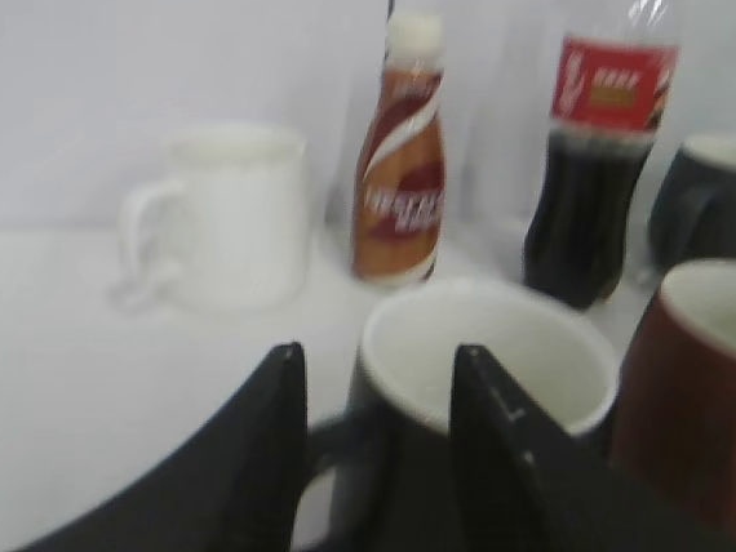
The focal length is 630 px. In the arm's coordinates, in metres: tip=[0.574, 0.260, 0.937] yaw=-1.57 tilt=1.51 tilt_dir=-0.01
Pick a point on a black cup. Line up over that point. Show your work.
Black cup: pixel (715, 209)
Going straight down, the gripper lands: below the image
Error right in the image ≈ 0.219 m
Error up in the image ≈ 0.269 m
Image right, in the arm's axes = (cos(yaw), sin(yaw)) = (cos(-1.57), sin(-1.57)) = (0.001, -1.000)
Image up, in the arm's axes = (-sin(yaw), cos(yaw)) = (1.000, 0.001)
Move = error right × image right + error up × image up = 0.219 × (0.001, -1.000) + 0.269 × (1.000, 0.001) = (0.269, -0.219) m
Goal = tip + move = (0.574, 0.260) + (0.269, -0.219) = (0.843, 0.041) m
Length of the move = √(0.269² + (-0.219)²) = 0.347 m
Lined up to begin with (within 0.02 m)? 0.347 ≥ 0.02, so no
